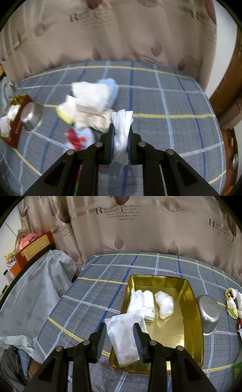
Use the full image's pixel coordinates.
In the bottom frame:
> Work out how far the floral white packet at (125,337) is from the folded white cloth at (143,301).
10.1 cm
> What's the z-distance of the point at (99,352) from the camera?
7.5 cm
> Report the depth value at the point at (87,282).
34.7 cm
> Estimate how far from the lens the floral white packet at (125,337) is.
15.0 cm
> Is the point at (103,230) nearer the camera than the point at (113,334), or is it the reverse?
The point at (113,334)
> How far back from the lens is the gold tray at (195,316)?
15.7 cm
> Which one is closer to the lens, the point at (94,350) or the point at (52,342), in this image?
The point at (94,350)
